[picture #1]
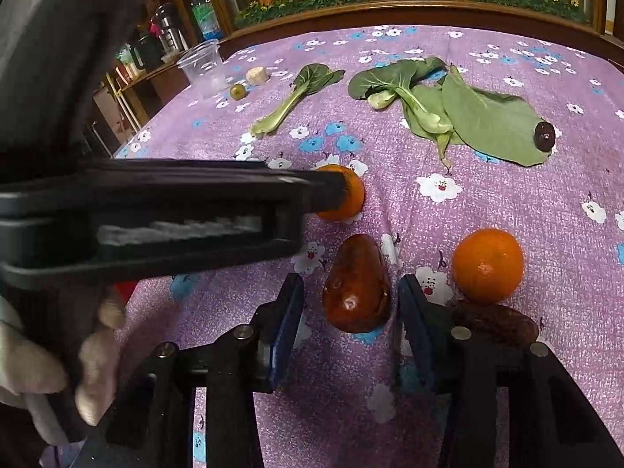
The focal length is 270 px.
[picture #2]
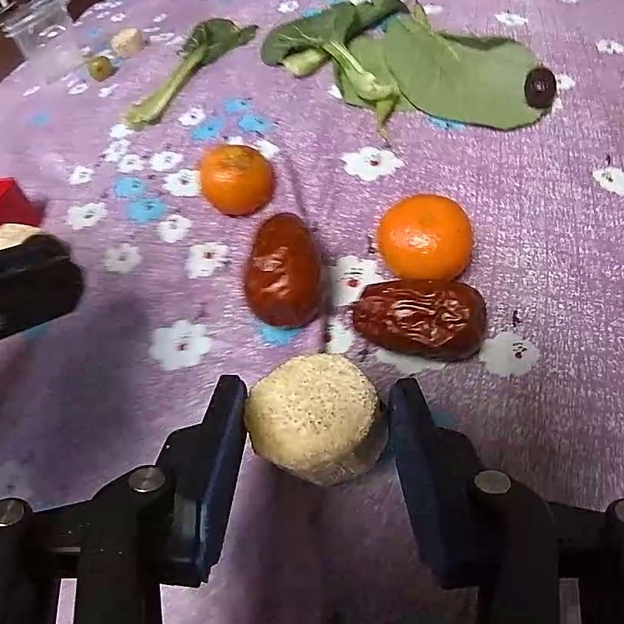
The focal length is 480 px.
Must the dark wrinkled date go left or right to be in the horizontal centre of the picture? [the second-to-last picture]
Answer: left
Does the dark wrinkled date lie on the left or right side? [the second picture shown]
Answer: right
